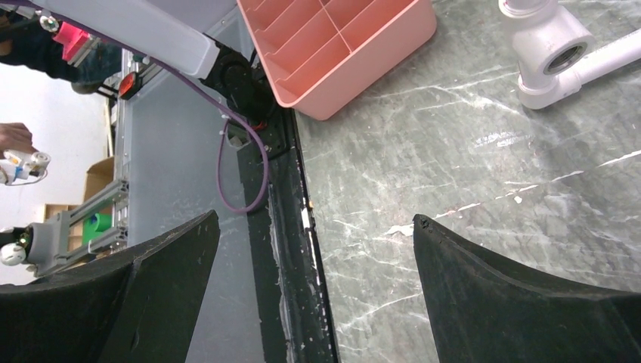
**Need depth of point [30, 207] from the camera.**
It's roughly 2015 mm from the lens.

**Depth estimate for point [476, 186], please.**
Close to 370 mm.

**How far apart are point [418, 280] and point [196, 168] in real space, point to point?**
It comes to 486 mm.

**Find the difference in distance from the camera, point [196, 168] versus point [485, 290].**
Approximately 584 mm.

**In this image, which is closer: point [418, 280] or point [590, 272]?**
Looks like point [590, 272].

